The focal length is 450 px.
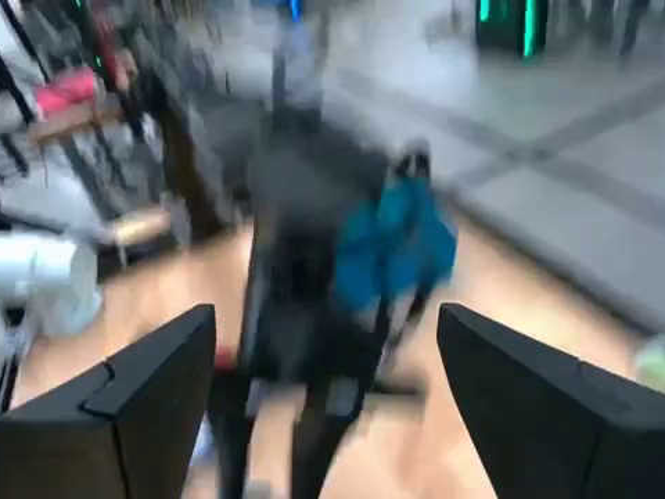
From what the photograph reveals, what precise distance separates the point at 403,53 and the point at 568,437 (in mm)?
4499

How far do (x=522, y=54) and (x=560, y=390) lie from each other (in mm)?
3817

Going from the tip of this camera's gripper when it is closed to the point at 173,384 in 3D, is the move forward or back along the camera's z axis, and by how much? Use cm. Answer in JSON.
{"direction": "back", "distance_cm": 3.4}

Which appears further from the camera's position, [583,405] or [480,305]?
[480,305]

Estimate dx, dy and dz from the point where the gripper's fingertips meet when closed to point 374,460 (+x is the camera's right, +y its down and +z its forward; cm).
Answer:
(4.0, 18.8, 33.4)

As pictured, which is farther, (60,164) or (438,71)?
(438,71)

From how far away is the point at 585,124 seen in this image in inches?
100.44

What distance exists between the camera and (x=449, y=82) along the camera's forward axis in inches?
133.02

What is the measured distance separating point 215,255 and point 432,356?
41.7cm

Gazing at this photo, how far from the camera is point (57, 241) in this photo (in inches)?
25.41

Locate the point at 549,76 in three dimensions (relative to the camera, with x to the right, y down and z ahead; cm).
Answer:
(142.7, -114.3, 310.5)

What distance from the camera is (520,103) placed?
290.5cm

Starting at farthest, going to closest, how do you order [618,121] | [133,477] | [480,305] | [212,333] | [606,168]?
1. [618,121]
2. [606,168]
3. [480,305]
4. [212,333]
5. [133,477]

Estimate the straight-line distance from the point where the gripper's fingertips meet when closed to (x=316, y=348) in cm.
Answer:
14.1

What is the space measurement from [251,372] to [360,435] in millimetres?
266

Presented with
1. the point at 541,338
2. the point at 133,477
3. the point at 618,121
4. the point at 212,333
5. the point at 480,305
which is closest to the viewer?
the point at 133,477

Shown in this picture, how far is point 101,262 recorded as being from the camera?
775 mm

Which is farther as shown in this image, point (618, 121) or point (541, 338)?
point (618, 121)

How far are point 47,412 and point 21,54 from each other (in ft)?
9.942

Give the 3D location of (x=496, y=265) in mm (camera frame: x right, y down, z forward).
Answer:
(219, 21, 627)

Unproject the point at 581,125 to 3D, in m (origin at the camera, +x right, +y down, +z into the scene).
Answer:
(1.333, -0.669, 2.545)

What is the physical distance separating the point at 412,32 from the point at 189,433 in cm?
512.2

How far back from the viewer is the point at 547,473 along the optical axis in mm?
73

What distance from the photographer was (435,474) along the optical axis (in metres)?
0.425

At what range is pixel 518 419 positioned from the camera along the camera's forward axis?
0.079 m

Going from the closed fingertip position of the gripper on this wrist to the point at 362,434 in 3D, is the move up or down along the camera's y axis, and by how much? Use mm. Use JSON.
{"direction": "down", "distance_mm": 173}

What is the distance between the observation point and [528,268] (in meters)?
0.612
